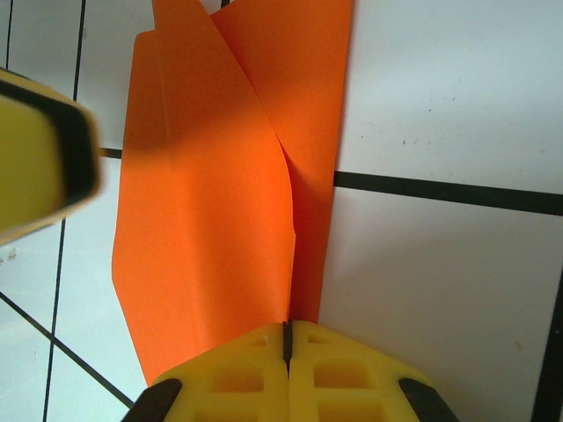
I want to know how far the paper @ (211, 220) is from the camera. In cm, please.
10.7 centimeters
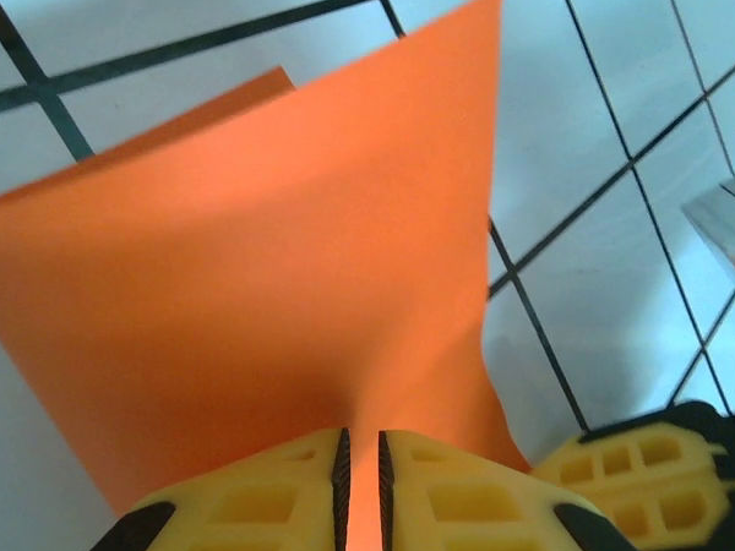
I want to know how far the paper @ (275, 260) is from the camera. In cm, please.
10.6 centimeters
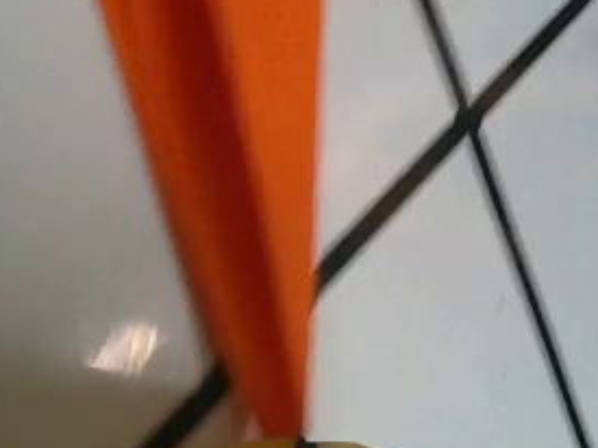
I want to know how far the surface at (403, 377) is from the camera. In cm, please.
11.9 centimeters
